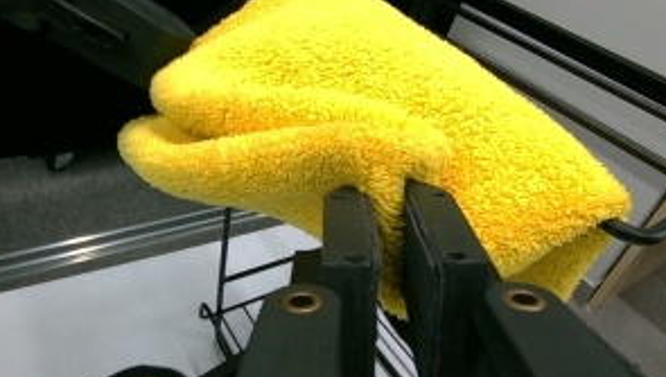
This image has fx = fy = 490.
Query: Report the depth value at the point at (104, 208). Use a full sentence.
Result: The distance between the lens and the point at (104, 208) is 1362 millimeters.
Query: Depth order question: does the point at (10, 10) come after the point at (62, 159) going away from the camera? (Y/N)
Result: N
Query: please estimate depth for the point at (628, 34)
Use a full sentence.
Result: Seen from the camera, the point at (628, 34) lies at a depth of 1164 millimeters.
Query: What is the distance between the camera and the point at (269, 104)? Use a full sentence.
Result: The camera depth at the point at (269, 104) is 126 millimeters.
Query: More than 190 millimeters between the camera and the point at (312, 37)? (Y/N)
Result: N
Query: If I drew a straight line from the point at (628, 34) to the point at (269, 104), how long would it be? Use a full sentence.
Result: The estimated distance from the point at (269, 104) to the point at (628, 34) is 1315 millimeters.
Query: How far off is the point at (165, 28) from whoever took this picture? Use a full sentence.
Result: The distance between the lens and the point at (165, 28) is 164 millimeters.
